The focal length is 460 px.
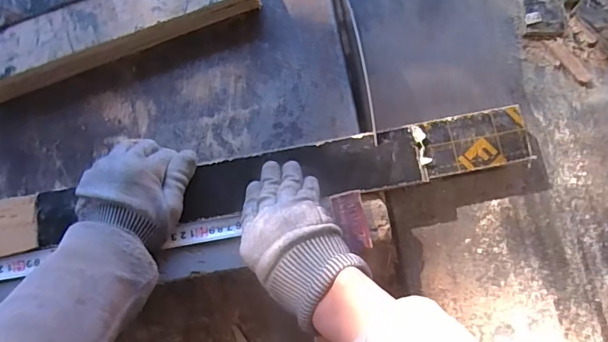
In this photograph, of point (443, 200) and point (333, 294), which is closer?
point (333, 294)

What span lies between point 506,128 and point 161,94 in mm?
412

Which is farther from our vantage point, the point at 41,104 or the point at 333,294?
the point at 41,104

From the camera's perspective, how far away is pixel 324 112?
561 millimetres

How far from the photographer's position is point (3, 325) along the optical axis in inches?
13.14

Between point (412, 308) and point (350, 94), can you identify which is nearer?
point (412, 308)

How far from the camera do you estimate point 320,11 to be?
576 mm

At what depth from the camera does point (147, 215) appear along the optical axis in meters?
0.45

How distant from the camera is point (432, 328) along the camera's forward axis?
320 millimetres

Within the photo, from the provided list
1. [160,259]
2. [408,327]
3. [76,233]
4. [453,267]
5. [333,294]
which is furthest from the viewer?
[453,267]

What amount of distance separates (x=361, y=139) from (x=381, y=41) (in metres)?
0.15

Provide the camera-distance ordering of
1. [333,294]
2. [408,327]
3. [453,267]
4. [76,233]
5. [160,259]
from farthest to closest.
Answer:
[453,267], [160,259], [76,233], [333,294], [408,327]

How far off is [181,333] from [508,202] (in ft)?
1.41

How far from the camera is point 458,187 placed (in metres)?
0.54

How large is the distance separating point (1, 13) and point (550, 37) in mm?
659

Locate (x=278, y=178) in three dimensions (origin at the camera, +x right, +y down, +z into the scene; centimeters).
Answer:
(-2.7, 0.8, 47.6)

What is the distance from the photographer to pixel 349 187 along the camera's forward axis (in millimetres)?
485

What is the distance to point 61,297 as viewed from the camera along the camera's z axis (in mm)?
375

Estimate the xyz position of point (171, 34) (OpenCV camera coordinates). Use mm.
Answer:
(-162, -167, 562)

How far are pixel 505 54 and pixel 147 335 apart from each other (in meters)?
0.58

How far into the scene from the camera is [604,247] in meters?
0.53

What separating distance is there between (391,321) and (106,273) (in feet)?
0.83

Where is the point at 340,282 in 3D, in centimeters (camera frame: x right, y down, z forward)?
(2.9, 8.9, 36.3)
